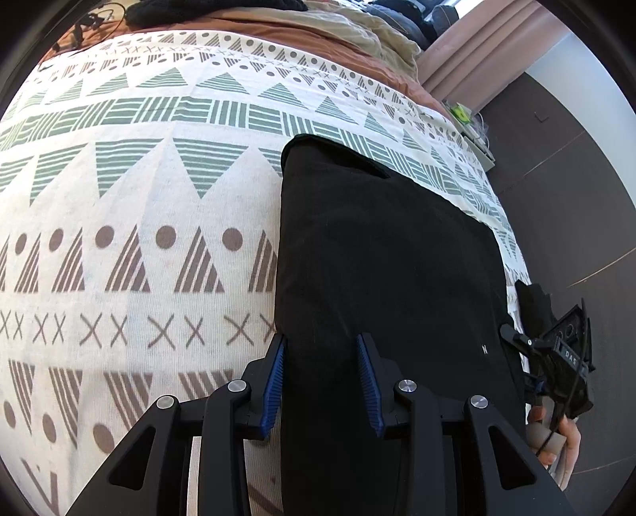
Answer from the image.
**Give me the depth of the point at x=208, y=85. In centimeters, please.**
Approximately 20.7 centimetres.

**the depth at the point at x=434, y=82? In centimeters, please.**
Approximately 93.4 centimetres.

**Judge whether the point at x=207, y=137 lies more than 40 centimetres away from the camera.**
No.

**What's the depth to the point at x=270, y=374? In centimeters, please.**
Approximately 8.9 centimetres.

